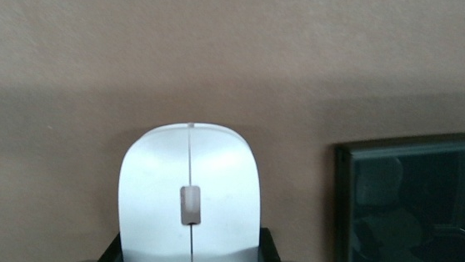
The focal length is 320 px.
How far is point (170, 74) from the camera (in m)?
0.14
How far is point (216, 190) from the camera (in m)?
0.12
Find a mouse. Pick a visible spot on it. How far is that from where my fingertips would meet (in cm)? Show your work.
Where the fingertips would meet: at (194, 256), depth ≈ 16.4 cm
Mouse: at (189, 192), depth ≈ 12.0 cm
Forward = object depth - fingertip depth = 12.0 - 16.4 = -4.4 cm
Right of the fingertips ≈ 0.1 cm
Down from the fingertips ≈ -4.1 cm
Total distance = √(forward² + right² + down²) = √((-4.4)² + 0.1² + (-4.1)²) = 6.0 cm
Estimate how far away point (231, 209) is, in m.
0.12
